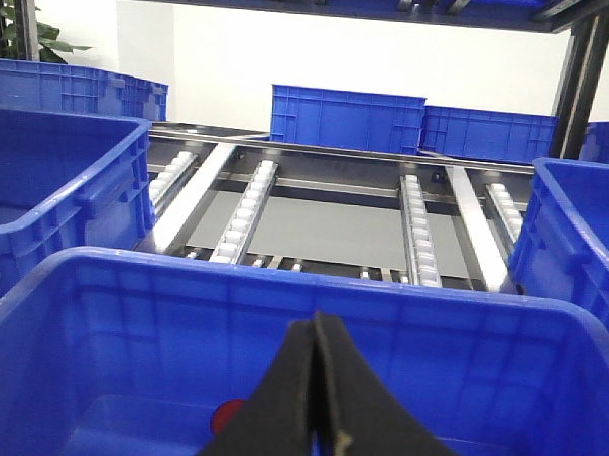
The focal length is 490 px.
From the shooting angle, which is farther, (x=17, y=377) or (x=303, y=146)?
(x=303, y=146)

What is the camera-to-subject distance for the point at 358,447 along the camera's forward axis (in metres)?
0.07

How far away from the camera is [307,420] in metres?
0.08

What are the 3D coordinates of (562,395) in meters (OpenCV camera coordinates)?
(0.194, 0.126, 0.374)

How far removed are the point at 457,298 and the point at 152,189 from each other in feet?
2.00

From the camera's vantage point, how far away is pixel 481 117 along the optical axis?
146.1cm

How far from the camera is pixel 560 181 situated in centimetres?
63.0

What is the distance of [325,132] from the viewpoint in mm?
1257

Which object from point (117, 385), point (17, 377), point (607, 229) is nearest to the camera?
point (17, 377)

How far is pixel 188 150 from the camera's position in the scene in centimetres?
99.0

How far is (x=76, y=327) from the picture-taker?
1.367 ft

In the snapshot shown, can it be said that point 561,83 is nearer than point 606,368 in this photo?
No

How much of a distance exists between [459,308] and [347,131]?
0.93 meters

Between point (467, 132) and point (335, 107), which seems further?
point (467, 132)

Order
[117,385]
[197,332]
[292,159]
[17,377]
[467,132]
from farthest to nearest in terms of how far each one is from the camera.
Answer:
[467,132], [292,159], [117,385], [197,332], [17,377]

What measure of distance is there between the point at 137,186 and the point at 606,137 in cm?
139.1

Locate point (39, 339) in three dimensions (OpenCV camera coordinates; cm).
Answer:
(-19.5, 8.3, 37.3)

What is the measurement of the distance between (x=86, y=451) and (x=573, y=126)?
1557 mm

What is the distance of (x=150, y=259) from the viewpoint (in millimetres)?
396

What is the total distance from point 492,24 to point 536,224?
1.21 m

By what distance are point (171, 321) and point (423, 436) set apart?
373 mm

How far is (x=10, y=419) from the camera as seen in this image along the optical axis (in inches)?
13.70

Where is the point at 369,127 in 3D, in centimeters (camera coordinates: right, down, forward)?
(16.5, -25.5, 124.4)
